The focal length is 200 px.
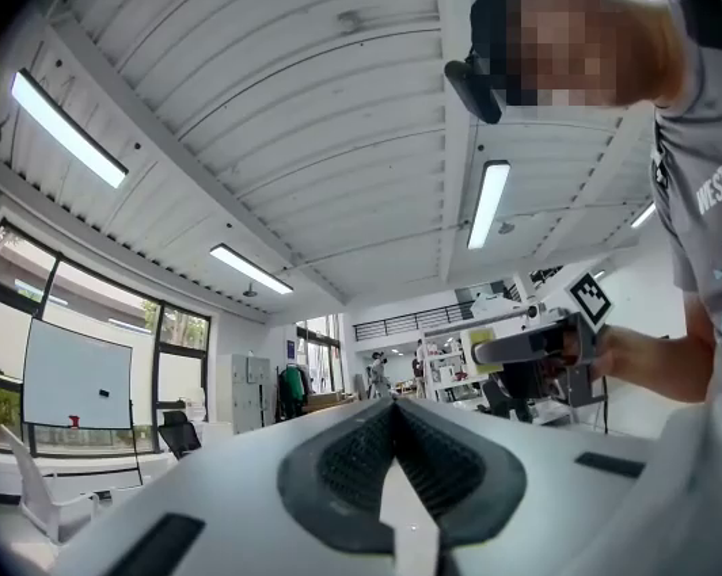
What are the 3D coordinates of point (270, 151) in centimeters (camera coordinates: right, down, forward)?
(-70.4, -104.0, 136.5)

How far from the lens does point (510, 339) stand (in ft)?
0.580

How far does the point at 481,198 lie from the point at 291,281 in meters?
2.800

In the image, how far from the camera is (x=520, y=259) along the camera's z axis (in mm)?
3103

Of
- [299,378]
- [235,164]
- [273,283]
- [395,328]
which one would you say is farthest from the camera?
[395,328]

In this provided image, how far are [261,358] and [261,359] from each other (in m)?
0.031

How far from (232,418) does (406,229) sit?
141.31 inches

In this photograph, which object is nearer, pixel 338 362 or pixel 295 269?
pixel 295 269

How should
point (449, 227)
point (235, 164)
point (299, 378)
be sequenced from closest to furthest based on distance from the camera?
1. point (235, 164)
2. point (449, 227)
3. point (299, 378)

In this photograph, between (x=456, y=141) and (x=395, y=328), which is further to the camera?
(x=395, y=328)

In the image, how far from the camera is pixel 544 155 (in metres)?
1.329

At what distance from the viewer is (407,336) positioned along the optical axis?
5179mm

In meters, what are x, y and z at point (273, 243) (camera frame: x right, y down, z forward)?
(-0.956, -0.490, 2.160)

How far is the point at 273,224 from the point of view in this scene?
6.792 ft

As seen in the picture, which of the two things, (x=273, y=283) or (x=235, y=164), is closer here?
(x=235, y=164)

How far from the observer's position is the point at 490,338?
7.84 inches

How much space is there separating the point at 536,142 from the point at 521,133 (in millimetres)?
227

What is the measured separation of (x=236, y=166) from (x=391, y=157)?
4.088ft

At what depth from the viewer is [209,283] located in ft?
9.673

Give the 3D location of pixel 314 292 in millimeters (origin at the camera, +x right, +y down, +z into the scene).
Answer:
(-848, 70, 3685)

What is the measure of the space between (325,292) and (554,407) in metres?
3.893

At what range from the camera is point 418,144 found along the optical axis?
1.408 meters

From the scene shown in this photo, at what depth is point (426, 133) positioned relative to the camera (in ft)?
4.321
